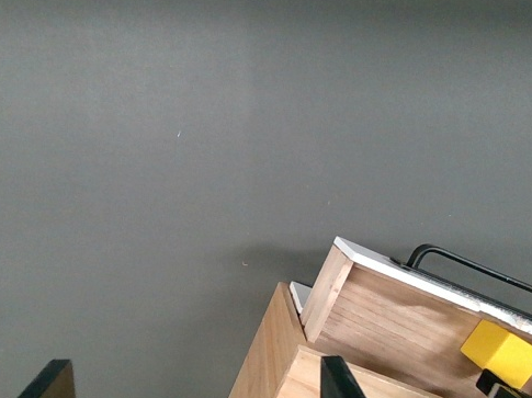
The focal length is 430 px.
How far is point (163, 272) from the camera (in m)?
0.63
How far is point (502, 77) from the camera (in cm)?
55.9
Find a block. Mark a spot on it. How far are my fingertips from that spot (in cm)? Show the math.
Where the fingertips would meet: at (199, 385), depth ~ 16.4 cm
Block: at (491, 347), depth ~ 46.0 cm
Ahead = object depth - fingertip depth = 46.0 - 16.4 = 29.6 cm
Right of the fingertips ~ 30.0 cm
Down from the fingertips ~ 7.1 cm
Straight-line distance = sqrt(ahead**2 + right**2 + down**2) = sqrt(29.6**2 + 30.0**2 + 7.1**2) = 42.7 cm
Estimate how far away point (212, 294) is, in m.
0.63
